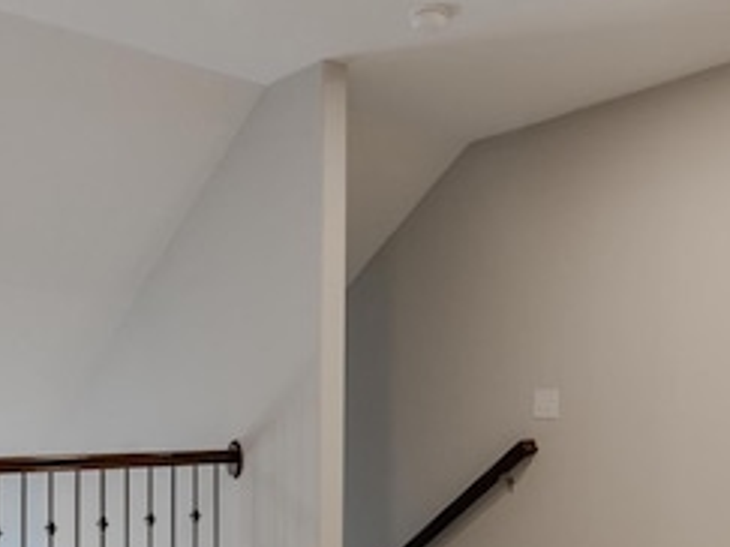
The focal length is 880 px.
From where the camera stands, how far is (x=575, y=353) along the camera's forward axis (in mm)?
3705

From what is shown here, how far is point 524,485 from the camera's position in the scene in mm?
3821

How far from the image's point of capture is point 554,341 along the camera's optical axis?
12.5 ft

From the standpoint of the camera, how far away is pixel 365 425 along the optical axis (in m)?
4.64

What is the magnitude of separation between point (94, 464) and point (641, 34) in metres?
2.44

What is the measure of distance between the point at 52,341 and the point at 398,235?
188cm

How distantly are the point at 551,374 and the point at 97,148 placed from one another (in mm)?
2132

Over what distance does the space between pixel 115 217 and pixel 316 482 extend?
1.65 metres

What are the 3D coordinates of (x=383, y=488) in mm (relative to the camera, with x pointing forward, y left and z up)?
(4501, -91, -1131)

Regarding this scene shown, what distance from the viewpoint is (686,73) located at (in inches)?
138

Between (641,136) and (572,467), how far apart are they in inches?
52.7

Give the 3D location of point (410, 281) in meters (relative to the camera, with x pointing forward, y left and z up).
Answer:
(4.50, -0.22, -0.06)

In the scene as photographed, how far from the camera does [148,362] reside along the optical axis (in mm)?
4372

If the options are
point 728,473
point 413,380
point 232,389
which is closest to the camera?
point 728,473

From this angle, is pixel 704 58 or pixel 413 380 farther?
pixel 413 380

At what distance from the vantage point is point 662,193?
11.5ft

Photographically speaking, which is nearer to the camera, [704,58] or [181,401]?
[704,58]

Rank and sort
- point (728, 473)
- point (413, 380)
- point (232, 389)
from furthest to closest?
point (413, 380), point (232, 389), point (728, 473)

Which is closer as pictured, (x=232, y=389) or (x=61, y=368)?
(x=232, y=389)

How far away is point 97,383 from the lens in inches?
191

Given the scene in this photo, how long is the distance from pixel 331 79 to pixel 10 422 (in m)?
2.86

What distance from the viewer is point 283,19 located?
304 centimetres

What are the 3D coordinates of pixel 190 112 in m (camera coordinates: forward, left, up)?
(3.76, 0.73, 0.64)
